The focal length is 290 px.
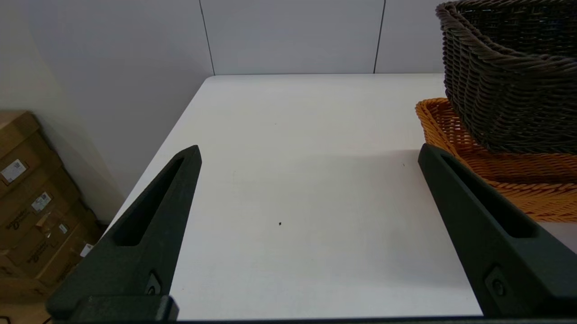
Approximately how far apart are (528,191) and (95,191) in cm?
126.6

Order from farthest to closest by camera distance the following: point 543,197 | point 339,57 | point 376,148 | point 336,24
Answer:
point 339,57
point 336,24
point 376,148
point 543,197

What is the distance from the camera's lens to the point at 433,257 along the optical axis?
0.33 m

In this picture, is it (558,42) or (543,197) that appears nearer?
(543,197)

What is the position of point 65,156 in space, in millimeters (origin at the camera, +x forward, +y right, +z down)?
(977, -773, -33)

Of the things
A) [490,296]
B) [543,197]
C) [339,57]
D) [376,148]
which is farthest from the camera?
[339,57]

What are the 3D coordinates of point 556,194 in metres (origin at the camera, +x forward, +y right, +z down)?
(0.280, 0.256, 0.027)

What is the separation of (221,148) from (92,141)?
0.63 metres

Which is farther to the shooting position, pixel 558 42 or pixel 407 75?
pixel 407 75

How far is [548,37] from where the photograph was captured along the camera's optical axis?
1.207ft

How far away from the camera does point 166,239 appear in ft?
0.28

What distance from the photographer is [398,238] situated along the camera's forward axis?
34.5cm

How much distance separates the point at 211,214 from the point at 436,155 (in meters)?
0.32

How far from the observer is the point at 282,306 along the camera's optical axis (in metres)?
0.28

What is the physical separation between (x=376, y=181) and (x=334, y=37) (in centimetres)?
40.1

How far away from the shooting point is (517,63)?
0.25 m

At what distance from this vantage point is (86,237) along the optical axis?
3.754 ft

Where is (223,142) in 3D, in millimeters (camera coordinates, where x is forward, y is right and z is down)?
(502, -119, -41)

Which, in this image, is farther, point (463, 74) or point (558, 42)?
point (558, 42)

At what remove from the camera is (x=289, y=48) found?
68.5 cm

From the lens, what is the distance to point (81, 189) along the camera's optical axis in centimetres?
108.2

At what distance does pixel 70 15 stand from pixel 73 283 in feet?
2.72

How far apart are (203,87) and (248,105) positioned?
0.493 feet
